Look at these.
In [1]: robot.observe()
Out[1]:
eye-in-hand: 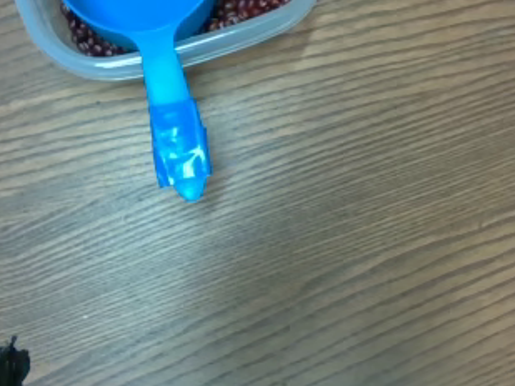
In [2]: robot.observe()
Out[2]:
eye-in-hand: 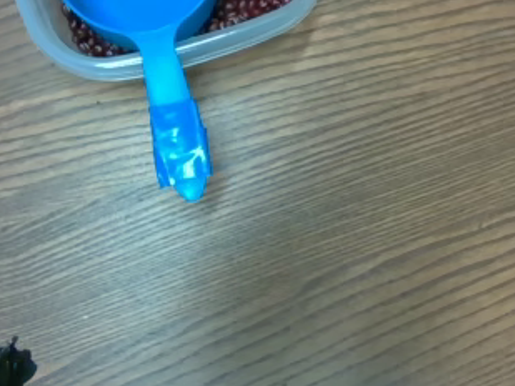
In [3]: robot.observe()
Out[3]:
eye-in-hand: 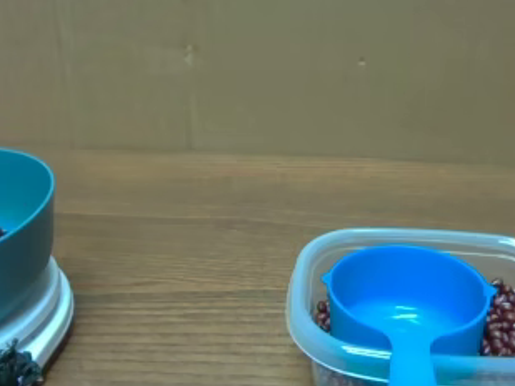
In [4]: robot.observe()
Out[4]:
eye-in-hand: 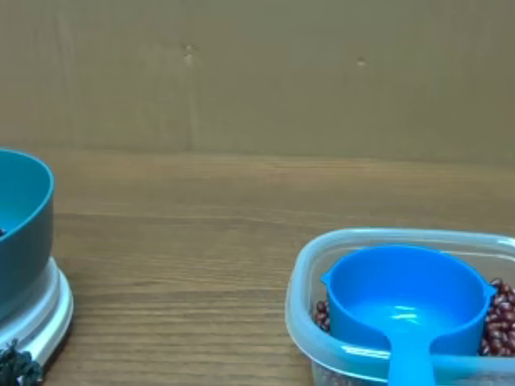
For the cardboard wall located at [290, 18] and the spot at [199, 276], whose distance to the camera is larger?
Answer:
The cardboard wall located at [290, 18].
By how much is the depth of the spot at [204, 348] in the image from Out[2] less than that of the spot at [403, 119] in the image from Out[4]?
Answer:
248 mm.
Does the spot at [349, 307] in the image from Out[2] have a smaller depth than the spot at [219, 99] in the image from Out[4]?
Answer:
Yep.
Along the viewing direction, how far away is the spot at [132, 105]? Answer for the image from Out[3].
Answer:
Roughly 646 mm.
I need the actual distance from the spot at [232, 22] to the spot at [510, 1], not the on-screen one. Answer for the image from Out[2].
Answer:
Roughly 204 mm.
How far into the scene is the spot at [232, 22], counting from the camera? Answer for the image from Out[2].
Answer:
Roughly 315 mm.
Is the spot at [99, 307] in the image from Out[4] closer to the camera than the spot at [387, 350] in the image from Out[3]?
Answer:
Nope.
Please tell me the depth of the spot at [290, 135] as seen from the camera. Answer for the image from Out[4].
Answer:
Roughly 631 mm.
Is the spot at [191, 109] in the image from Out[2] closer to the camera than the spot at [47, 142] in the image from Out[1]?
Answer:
Yep.
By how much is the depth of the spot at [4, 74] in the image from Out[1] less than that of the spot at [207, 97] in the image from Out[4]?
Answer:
282 mm.
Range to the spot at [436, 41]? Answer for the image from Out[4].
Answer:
Roughly 557 mm.
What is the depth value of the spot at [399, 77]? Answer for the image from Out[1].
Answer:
Roughly 362 mm.
